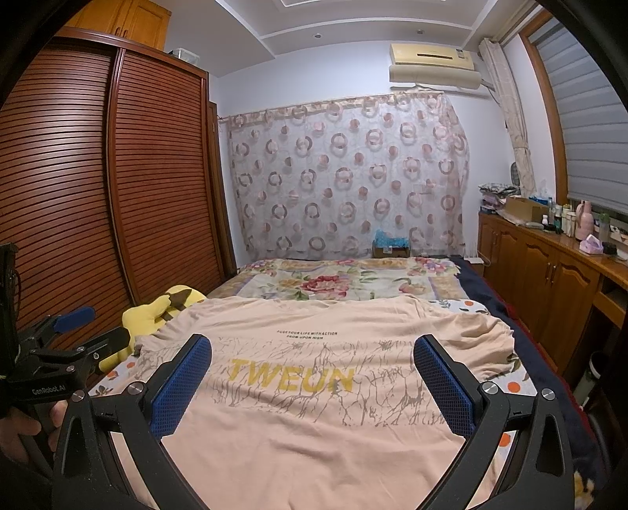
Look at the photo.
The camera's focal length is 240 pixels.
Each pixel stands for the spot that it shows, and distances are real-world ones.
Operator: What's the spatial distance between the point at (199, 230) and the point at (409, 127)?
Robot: 1.82 m
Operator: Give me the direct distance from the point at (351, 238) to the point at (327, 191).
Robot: 0.47 m
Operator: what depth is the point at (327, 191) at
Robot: 2.08 m
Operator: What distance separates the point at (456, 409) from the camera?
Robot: 0.06 m
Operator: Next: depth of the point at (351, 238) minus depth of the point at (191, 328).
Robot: 1.73 m
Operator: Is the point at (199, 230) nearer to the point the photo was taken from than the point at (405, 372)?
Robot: No
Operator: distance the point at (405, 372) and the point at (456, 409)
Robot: 0.26 m
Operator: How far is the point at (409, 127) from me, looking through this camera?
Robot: 1.72 m
